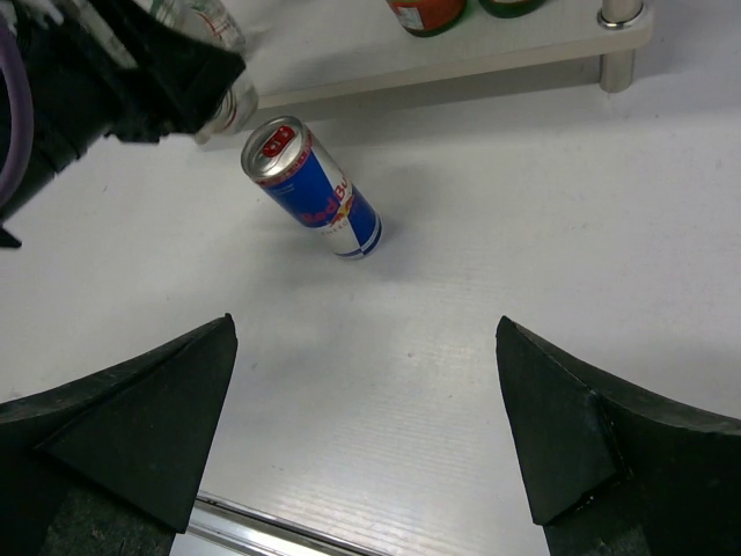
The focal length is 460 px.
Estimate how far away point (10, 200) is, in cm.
24.9
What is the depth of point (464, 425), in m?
0.316
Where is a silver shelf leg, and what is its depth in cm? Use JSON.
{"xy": [623, 64], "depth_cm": 34.3}
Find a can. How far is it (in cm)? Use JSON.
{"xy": [284, 159], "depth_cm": 29.7}
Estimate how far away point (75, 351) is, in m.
0.510
